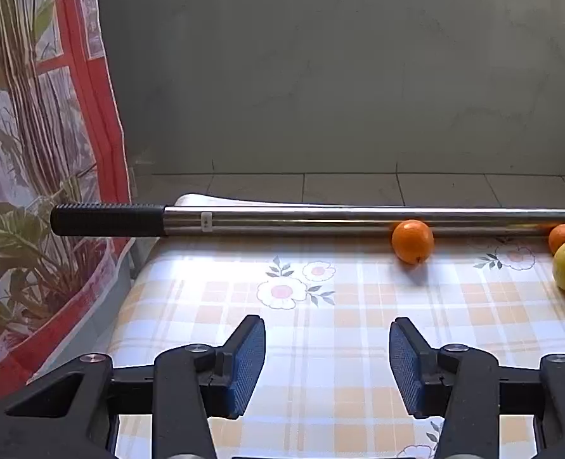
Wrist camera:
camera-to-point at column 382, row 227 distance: 424 mm
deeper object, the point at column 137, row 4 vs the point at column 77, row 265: the point at column 137, row 4
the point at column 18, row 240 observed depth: 627 mm
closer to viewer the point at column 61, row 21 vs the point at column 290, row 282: the point at column 290, row 282
